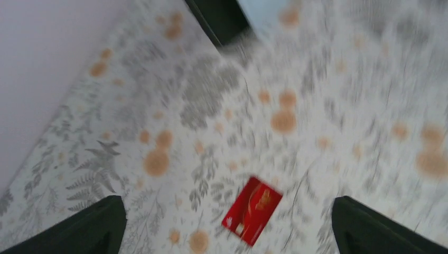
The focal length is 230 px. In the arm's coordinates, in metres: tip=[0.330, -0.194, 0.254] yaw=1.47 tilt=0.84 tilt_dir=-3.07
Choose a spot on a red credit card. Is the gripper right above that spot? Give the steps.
Red credit card: at (257, 201)
Going straight down, the gripper lands at: (264, 216)
Gap right in the image ≈ -0.009 m
Gap up in the image ≈ 0.021 m
Image right, in the arm's axes = (cos(yaw), sin(yaw)) = (cos(1.47), sin(1.47)) = (0.101, 0.995)
Image up, in the arm's axes = (-sin(yaw), cos(yaw)) = (-0.995, 0.101)
Move = gap right × image right + gap up × image up = -0.009 × (0.101, 0.995) + 0.021 × (-0.995, 0.101) = (-0.022, -0.007) m
New position = tip + move = (0.330, -0.194) + (-0.022, -0.007) = (0.308, -0.201) m
Distance to move = √((-0.022)² + (-0.007)²) = 0.023 m
Lined up (within 0.02 m)? 0.023 ≥ 0.02, so no
